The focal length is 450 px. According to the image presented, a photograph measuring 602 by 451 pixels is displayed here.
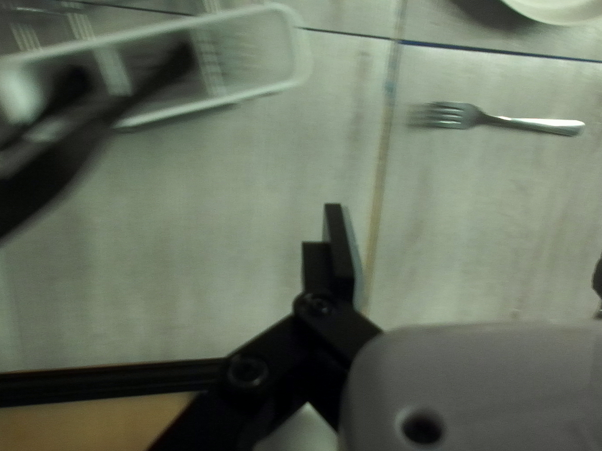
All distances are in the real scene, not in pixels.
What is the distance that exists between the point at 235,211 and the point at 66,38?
0.568 ft

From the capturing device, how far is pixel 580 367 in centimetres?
7.3

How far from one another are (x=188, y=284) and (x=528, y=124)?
13.74 inches

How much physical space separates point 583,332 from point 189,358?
15.27 inches

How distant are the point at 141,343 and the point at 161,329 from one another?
0.073 ft

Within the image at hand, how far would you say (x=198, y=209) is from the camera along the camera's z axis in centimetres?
37.0

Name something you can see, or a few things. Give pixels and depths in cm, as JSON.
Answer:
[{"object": "fork", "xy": [517, 122], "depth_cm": 42.8}]

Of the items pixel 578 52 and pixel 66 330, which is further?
pixel 578 52

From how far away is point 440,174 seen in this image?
425 millimetres

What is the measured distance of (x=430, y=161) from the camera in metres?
0.416

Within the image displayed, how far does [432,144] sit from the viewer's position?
41.1 centimetres

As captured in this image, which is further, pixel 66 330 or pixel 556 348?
pixel 66 330

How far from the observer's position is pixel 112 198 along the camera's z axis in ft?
1.138

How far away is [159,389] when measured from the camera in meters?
0.412

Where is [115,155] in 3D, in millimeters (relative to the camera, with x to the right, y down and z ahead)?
(-139, -53, 336)

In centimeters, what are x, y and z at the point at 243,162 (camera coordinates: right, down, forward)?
(-4.7, -5.2, 36.6)

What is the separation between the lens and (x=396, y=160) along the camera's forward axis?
15.99 inches

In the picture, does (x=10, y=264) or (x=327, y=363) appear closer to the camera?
(x=327, y=363)
